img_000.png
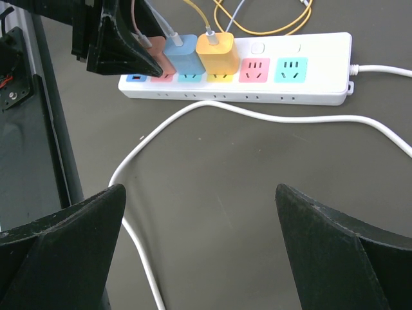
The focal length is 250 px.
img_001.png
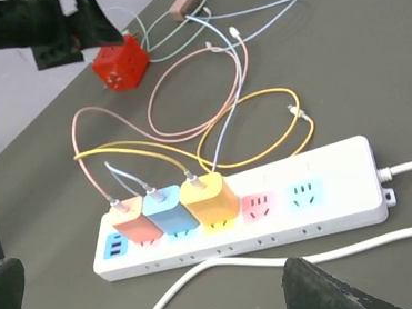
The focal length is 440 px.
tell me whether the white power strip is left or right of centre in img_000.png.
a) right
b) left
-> a)
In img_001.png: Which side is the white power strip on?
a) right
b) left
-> a)
